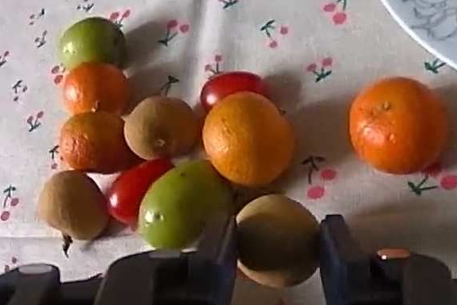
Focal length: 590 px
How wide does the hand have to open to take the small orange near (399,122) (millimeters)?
32

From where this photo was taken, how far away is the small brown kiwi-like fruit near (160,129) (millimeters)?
225

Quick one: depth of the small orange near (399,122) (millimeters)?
182

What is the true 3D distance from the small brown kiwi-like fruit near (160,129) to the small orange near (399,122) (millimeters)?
93

